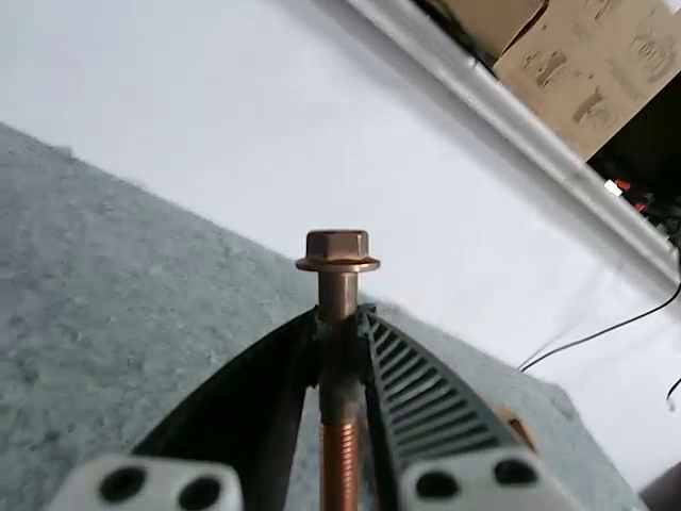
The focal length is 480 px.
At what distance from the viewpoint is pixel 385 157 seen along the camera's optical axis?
480mm

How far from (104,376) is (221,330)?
0.329 feet

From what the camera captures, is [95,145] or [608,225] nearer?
[95,145]

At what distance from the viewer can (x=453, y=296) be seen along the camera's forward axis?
24.05 inches

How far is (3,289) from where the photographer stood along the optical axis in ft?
0.854

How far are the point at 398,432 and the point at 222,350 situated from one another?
262 mm

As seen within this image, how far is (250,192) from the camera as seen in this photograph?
0.466m

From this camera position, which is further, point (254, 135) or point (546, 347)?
point (546, 347)

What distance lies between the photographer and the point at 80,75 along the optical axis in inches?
14.89

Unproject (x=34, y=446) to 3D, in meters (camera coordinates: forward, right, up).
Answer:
(0.207, -0.132, -0.082)

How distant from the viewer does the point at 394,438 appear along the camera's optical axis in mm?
88

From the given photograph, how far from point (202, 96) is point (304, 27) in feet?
0.338

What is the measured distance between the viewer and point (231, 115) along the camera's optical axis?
16.63 inches

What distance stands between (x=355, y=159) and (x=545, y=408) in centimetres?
44.0

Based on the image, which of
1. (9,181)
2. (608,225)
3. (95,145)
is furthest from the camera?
(608,225)

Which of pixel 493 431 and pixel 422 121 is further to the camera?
pixel 422 121

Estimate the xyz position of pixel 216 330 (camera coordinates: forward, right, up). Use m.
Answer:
(0.346, -0.090, -0.054)

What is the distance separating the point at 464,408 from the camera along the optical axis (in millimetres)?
92

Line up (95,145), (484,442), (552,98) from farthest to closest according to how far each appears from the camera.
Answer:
(552,98) > (95,145) > (484,442)

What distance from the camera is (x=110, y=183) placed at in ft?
1.347

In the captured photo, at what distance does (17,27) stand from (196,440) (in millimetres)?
394

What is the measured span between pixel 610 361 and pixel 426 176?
49.6cm

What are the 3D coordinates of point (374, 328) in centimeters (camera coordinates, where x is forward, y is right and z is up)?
(11.7, 0.8, -1.8)
